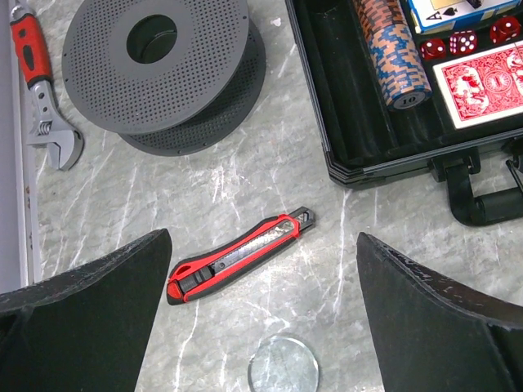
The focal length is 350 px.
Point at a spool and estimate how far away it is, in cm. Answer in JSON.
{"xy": [163, 60], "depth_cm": 33.1}
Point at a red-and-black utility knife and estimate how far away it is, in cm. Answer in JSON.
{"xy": [204, 273], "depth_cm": 33.0}
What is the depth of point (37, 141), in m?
0.410
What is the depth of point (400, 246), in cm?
31.8
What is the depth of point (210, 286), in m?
0.329
